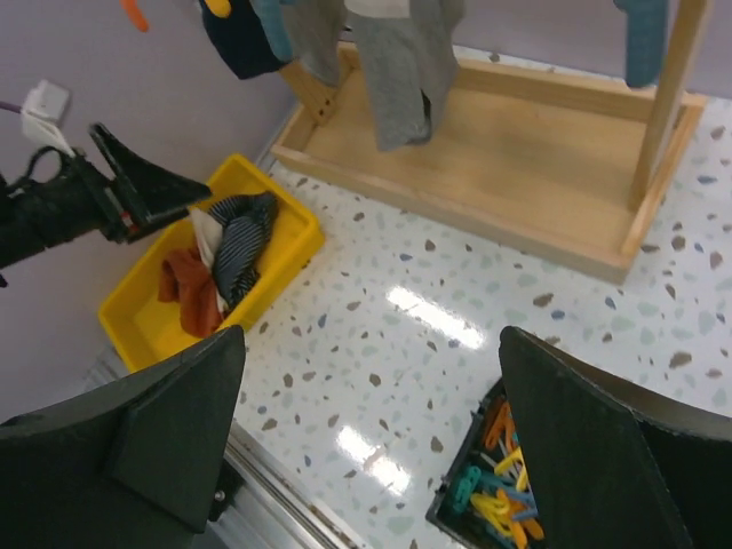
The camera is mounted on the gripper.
(1) Let me know the depth of the point at <492, 69>. Give it in centimetres. Roughly is fine. Format: JSON
Solution: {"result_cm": 65}
(2) Say the depth of the point at <509, 122>. Give it in centimetres. Roughly is fine. Format: JSON
Solution: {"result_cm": 66}
(3) Work out which of the point at <203, 404> and the point at <435, 273> is closer to the camera. Format: JSON
Solution: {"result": "point at <203, 404>"}
(4) depth from camera for the point at <574, 307>
Give it in centimetres. Roughly is fine. Format: JSON
Solution: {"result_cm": 55}
(5) Is distance camera to the point at <589, 451> smaller than 21 cm? Format: JSON
Solution: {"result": true}
(6) What is the direct line distance between the point at <428, 368> and the point at <203, 404>? Give it in centimetres. Roughly is fine. Format: JSON
Solution: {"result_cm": 50}
